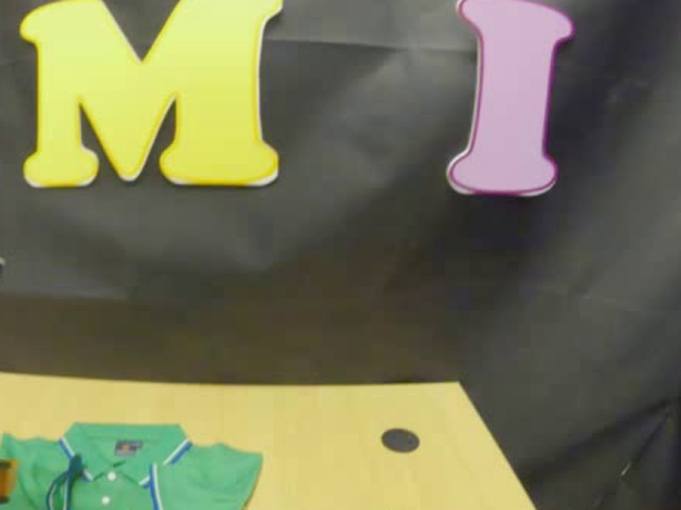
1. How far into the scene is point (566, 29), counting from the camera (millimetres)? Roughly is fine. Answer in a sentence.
Its depth is about 558 mm.
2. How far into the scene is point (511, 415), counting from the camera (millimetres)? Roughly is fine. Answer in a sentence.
Its depth is about 746 mm.
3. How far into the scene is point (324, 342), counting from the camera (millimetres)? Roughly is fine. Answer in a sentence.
Its depth is about 720 mm.
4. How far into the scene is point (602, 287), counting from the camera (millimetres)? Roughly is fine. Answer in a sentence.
Its depth is about 671 mm.
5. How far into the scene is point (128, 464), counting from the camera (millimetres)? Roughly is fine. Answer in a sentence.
Its depth is about 514 mm.
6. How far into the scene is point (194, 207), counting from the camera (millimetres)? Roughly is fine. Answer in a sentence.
Its depth is about 610 mm.
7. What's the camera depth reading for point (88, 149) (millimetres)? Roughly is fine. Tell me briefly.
Somewhere near 572 mm.
